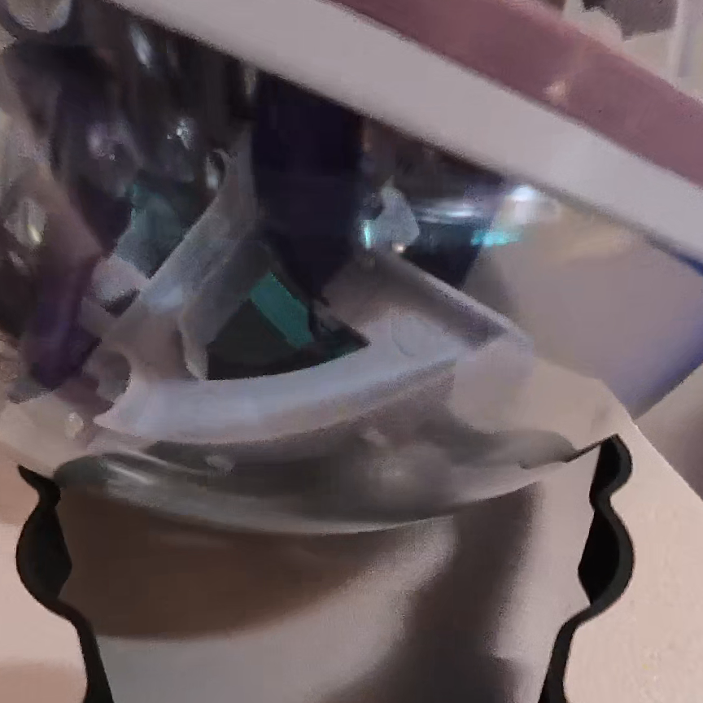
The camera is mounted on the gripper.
**Question:** How far is the spot at x=676, y=700 from where the picture was taken? [inches]
**Answer:** 2.6 inches

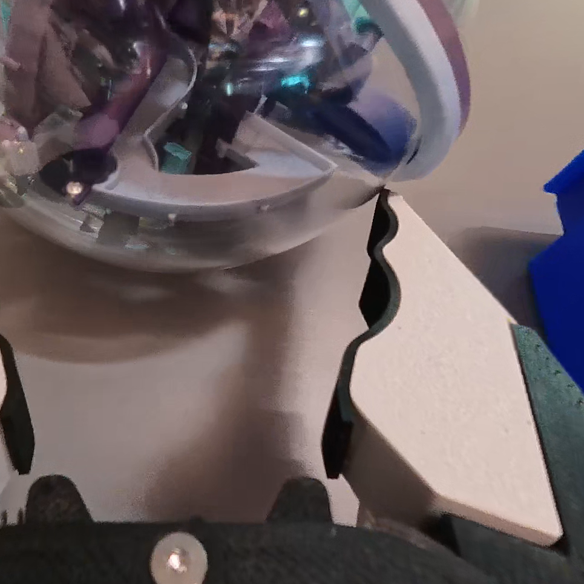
**Question:** How far is the spot at x=39, y=0 from where the picture was taken? [inches]
**Answer:** 2.8 inches

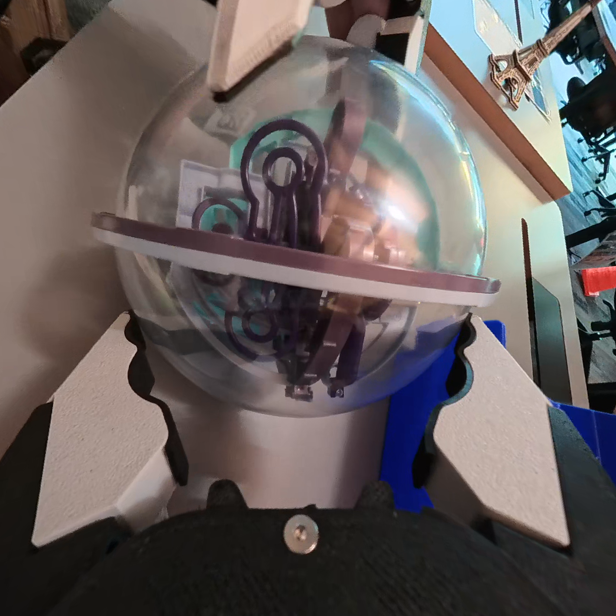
**Question:** How far is the spot at x=444, y=193 from where the picture was taken? [inches]
**Answer:** 3.9 inches

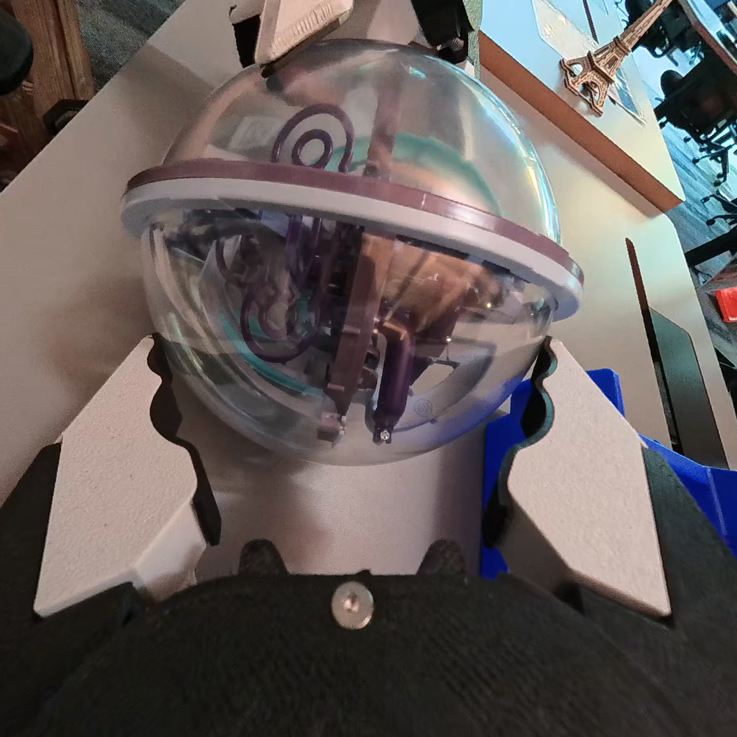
**Question:** How far is the spot at x=360, y=519 from where the picture was taken? [inches]
**Answer:** 8.2 inches

